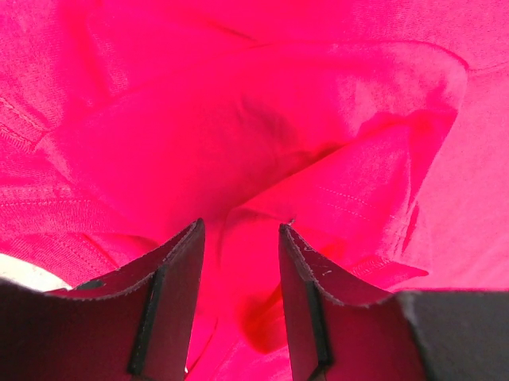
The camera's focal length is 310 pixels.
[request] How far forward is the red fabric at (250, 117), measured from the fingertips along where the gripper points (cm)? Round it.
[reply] Approx. 4 cm.
